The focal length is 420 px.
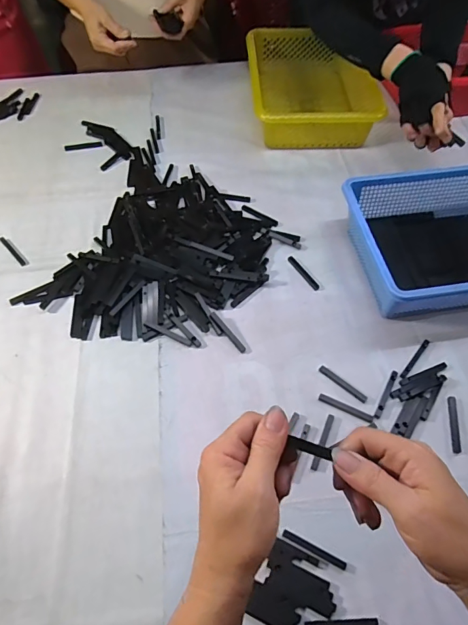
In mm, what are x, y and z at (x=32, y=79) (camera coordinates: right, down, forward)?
(-508, -587, 1051)

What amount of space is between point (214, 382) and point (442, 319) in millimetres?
370

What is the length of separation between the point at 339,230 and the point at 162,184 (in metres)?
0.352

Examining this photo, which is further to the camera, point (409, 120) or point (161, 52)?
point (161, 52)

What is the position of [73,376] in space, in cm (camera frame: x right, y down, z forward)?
(-23.4, 9.3, 60.6)

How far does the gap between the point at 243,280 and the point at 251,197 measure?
0.222 meters

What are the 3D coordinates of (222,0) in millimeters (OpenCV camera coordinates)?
(-42, -1169, 1563)

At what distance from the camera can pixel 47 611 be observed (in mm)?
453

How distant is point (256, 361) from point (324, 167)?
1.551ft

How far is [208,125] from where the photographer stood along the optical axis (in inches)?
37.08

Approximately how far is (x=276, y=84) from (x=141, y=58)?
1.112 feet

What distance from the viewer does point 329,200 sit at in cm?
79.8

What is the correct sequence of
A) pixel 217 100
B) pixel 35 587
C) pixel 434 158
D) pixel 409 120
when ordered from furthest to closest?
pixel 217 100 > pixel 434 158 > pixel 409 120 > pixel 35 587

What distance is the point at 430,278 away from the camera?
0.684 m

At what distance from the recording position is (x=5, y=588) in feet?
1.524

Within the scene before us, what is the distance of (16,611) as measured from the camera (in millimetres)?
453

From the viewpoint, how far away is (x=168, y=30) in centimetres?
88.5

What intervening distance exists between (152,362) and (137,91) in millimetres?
750

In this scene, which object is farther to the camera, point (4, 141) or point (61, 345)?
point (4, 141)

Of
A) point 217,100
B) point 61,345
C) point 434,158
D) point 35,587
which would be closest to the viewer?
point 35,587

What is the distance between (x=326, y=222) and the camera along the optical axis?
761mm

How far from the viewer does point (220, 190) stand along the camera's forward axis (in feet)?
2.678

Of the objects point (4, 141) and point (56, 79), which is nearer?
point (4, 141)
